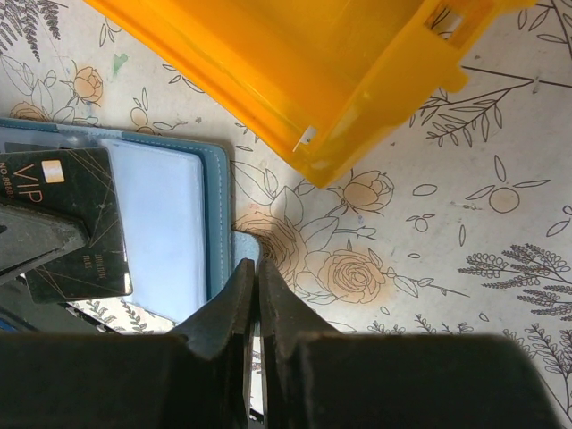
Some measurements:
The straight-line distance between the gripper tips and the black vip card near (56, 179) is 0.114 meters.
